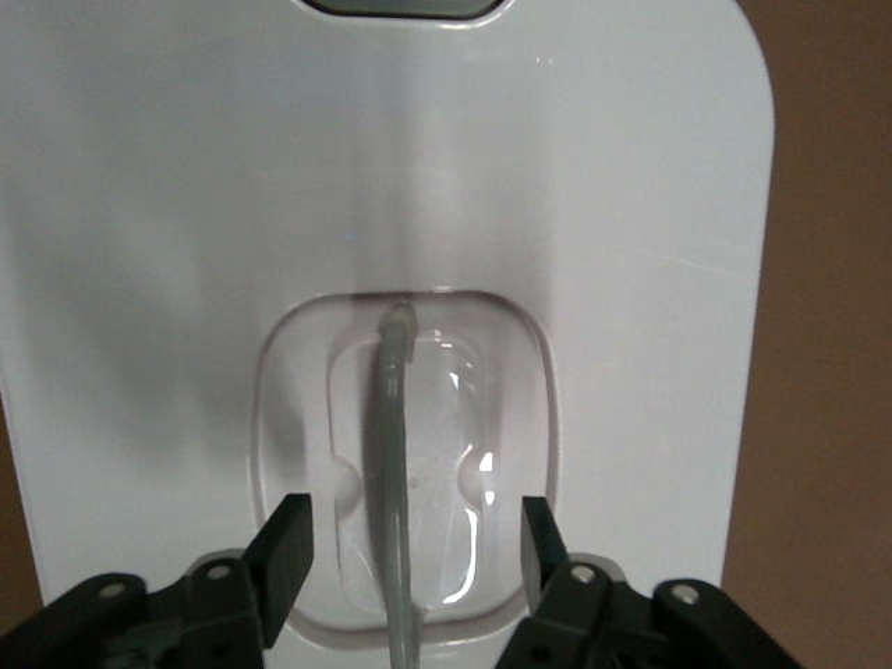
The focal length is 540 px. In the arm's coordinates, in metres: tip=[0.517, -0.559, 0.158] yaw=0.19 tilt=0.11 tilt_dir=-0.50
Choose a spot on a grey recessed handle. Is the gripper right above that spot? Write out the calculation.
Grey recessed handle: at (393, 473)
Where the gripper would land: (413, 496)
Error right in the picture ≈ -0.006 m
Error up in the picture ≈ 0.011 m
Picture right, in the arm's axes = (cos(yaw), sin(yaw)) = (cos(0.19), sin(0.19)) = (0.982, 0.189)
Picture up, in the arm's axes = (-sin(yaw), cos(yaw)) = (-0.189, 0.982)
Move = error right * picture right + error up * picture up = -0.006 * (0.982, 0.189) + 0.011 * (-0.189, 0.982) = (-0.008, 0.010) m
New position = tip + move = (0.517, -0.559) + (-0.008, 0.010) = (0.509, -0.549) m
Length of the move = sqrt((-0.008)^2 + 0.010^2) = 0.013 m
Lined up (within 0.02 m)? 0.013 < 0.02, so yes
